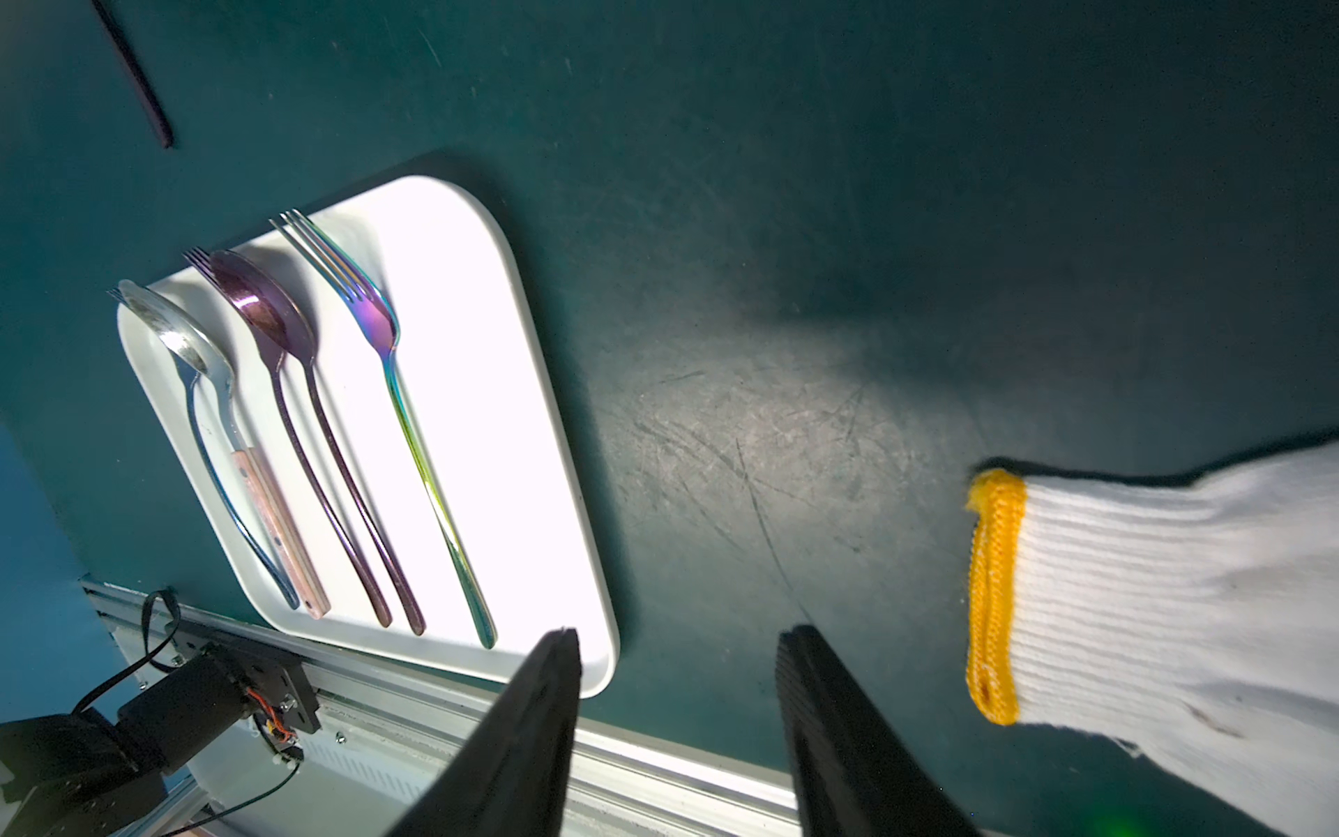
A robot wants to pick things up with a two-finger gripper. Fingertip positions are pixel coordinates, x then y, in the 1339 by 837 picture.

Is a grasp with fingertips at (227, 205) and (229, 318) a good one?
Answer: Yes

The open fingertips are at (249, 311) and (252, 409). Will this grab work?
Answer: No

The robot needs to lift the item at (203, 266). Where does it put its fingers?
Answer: [[206, 293], [305, 255]]

